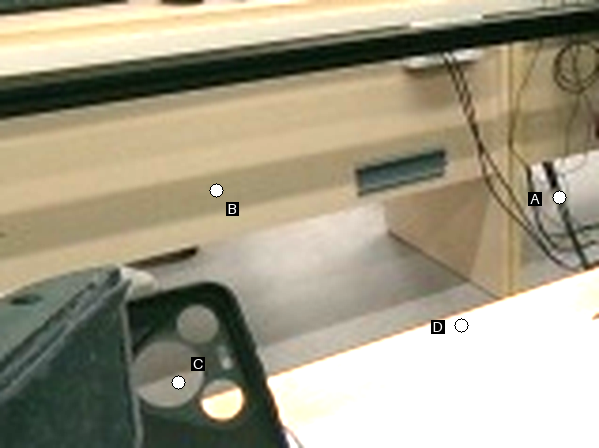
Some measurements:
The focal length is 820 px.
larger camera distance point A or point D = point A
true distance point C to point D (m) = 0.3
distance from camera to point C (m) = 0.4
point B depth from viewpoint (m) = 1.6
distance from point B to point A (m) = 0.9
